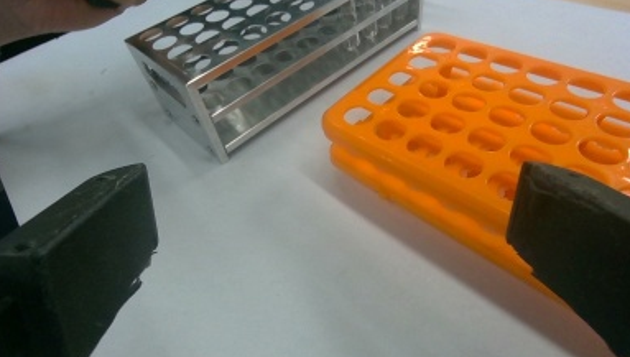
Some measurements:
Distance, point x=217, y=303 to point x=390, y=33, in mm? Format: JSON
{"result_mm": 279}
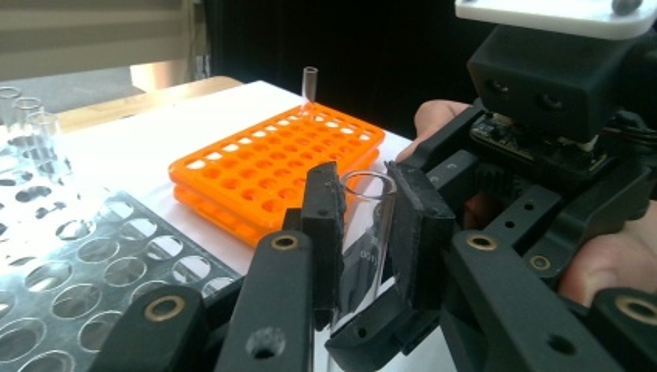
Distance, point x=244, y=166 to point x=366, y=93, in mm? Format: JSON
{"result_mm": 982}
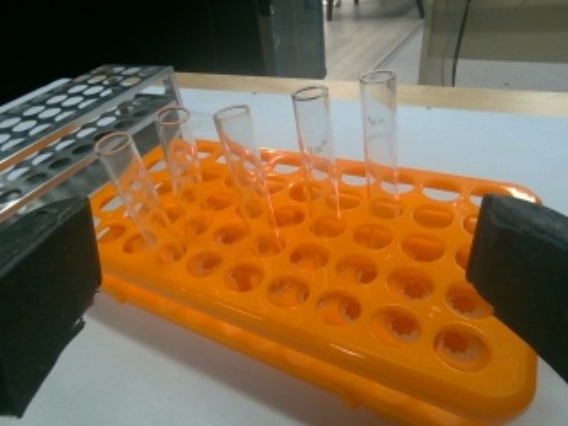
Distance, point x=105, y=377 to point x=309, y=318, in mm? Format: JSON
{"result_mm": 120}
